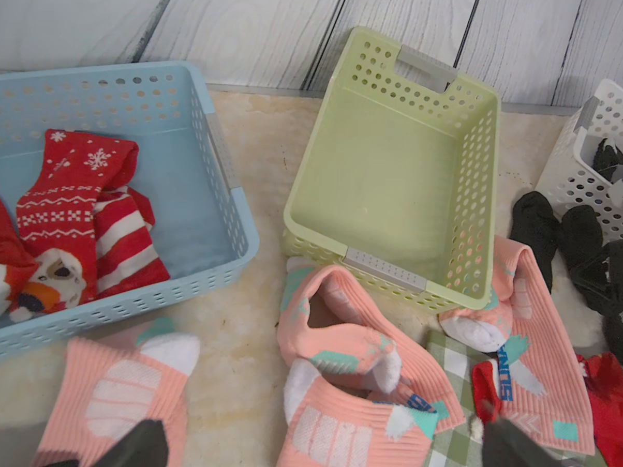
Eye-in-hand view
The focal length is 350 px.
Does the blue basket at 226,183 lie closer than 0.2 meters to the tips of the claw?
nope
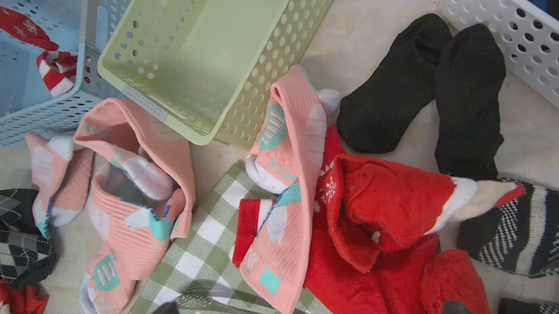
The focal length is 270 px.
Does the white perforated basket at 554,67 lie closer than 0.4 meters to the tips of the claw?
yep
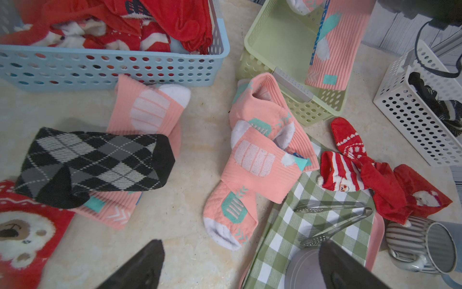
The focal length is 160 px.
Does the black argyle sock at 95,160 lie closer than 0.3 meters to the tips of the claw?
yep
